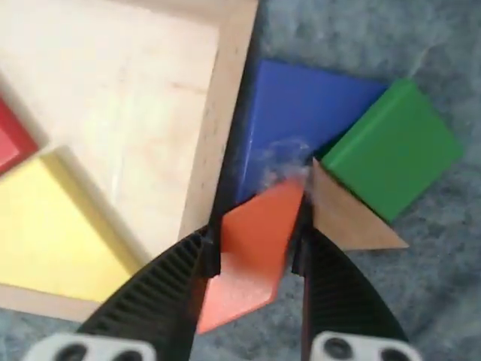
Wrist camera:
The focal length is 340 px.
Input: Would someone who claims the green square lies right of the image centre be mistaken?
Output: No
Input: Cropping slivers off the image's upper edge, which object is lost sooner, the tan triangle or the green square?
Output: The green square
Input: With 12 o'clock as straight ahead, which is closer to the direction of the green square for a viewer at the camera looking where it looks: 3 o'clock or 9 o'clock?
Output: 3 o'clock
Input: Which of the image's two halves, left or right, should you print if you want the tan triangle out of the print?
Output: Left
Input: If this photo were cropped to just its left half, would most of the tan triangle survive the crop?
Output: No
